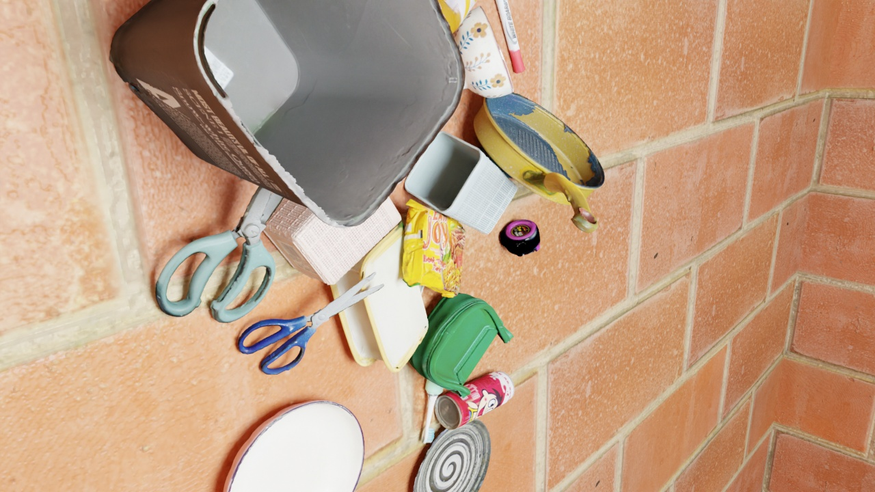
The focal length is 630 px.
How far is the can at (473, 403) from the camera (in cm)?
96.9
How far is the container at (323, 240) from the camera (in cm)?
67.7
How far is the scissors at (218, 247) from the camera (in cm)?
59.7
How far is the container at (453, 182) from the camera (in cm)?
81.5
